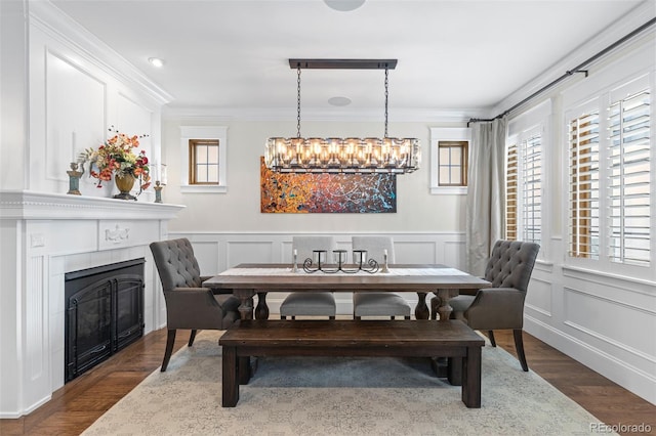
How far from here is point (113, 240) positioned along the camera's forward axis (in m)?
3.37

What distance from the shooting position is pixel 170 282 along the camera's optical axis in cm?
304

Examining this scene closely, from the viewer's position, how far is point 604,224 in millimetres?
3002

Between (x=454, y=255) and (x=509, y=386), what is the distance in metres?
2.40

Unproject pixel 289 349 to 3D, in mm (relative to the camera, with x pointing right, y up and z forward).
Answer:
(-257, -882, 2531)

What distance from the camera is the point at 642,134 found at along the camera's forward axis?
265 cm

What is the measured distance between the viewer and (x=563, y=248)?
3.55 meters

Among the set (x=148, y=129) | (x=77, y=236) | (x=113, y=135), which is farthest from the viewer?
(x=148, y=129)

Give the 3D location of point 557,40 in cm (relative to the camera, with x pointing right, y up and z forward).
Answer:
(185, 143, 304)

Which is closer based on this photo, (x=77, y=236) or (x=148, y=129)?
(x=77, y=236)

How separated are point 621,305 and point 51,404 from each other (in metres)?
4.10

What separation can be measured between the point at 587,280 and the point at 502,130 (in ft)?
6.95

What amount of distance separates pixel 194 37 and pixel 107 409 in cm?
278

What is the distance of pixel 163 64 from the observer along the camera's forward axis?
3584 mm

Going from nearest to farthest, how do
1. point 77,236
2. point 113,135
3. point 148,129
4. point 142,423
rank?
point 142,423
point 77,236
point 113,135
point 148,129

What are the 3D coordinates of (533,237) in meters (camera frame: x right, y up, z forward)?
(2.22, -0.22, 4.09)

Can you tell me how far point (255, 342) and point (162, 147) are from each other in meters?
3.52

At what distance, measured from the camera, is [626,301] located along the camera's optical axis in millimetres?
2771

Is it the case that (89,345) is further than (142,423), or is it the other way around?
(89,345)

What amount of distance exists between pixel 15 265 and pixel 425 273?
3.02m

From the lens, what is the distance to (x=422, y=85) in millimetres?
4055

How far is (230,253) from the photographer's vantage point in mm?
5020

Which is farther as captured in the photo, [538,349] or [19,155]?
[538,349]
